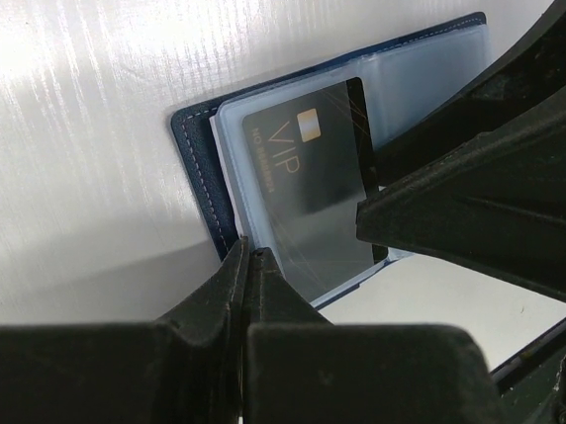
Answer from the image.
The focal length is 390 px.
Can you see whether the spot at (174,29) or the spot at (333,149) is farther from the camera?
the spot at (333,149)
Can you see whether the spot at (402,84) or the spot at (83,209) is farther from the camera?
the spot at (402,84)
Can you see whether the spot at (92,201) or the spot at (504,139) is farther from the camera?
the spot at (92,201)
In the actual world, the spot at (504,139) is how far from the spot at (226,57)? Answer in mm.
92 millimetres
From the camera, how far is the spot at (226,57)? Answer in mm.
135 millimetres
If you stretched a string from the spot at (333,149) straight to the spot at (174,29), how long would it be? Answer in mm.
71 millimetres
